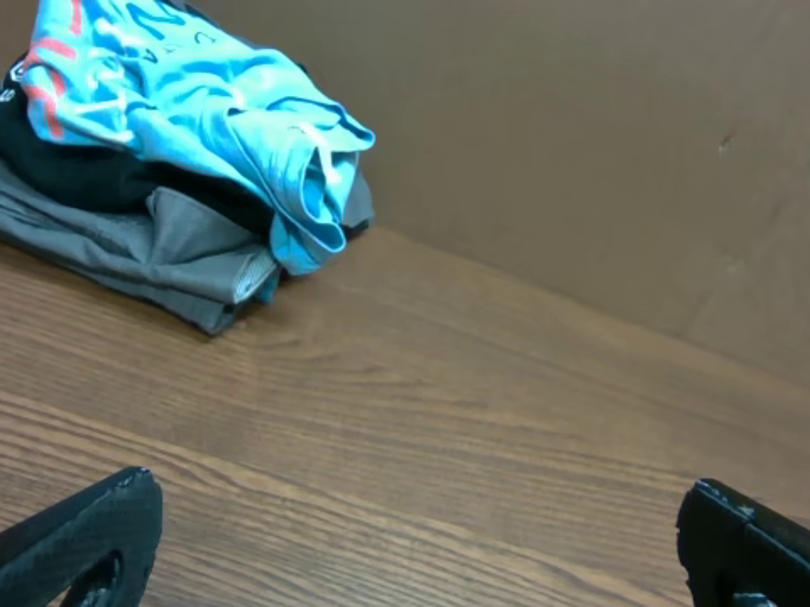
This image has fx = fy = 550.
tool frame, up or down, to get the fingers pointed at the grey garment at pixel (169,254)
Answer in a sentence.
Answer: In gripper coordinates, pointing straight at the grey garment at pixel (169,254) requires the gripper to move down.
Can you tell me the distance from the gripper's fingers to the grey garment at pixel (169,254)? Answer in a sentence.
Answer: The fingertips are 29.8 cm from the grey garment at pixel (169,254).
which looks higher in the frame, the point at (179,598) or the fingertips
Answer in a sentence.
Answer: The fingertips are higher in the frame.
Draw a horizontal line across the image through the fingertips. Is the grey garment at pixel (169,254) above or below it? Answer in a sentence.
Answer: The grey garment at pixel (169,254) appears above the fingertips in the image.
